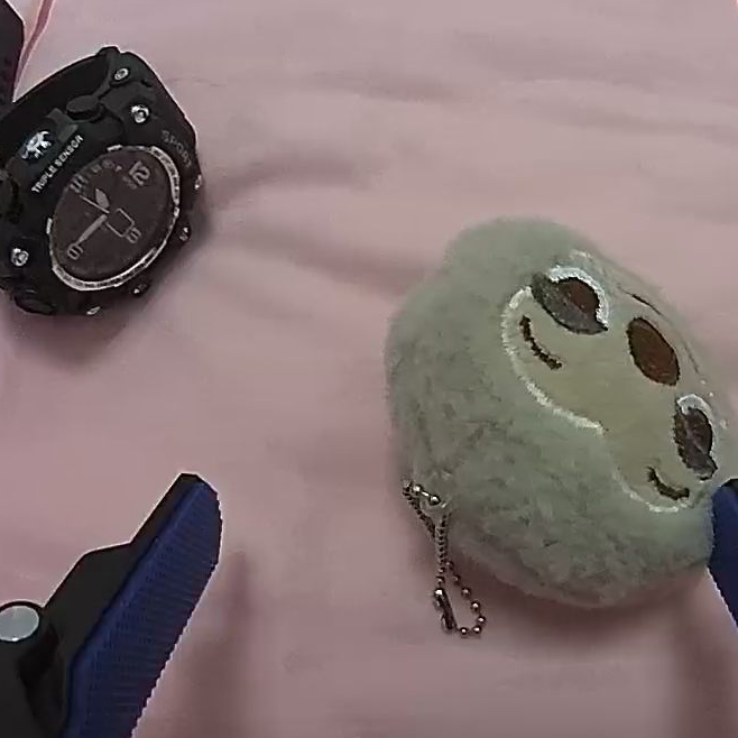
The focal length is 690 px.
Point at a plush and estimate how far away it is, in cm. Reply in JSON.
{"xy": [562, 412], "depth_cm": 10.8}
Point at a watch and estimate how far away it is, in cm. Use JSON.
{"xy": [72, 201], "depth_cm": 13.2}
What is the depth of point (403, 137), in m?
0.18
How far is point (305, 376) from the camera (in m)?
0.15
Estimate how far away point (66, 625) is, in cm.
7.2
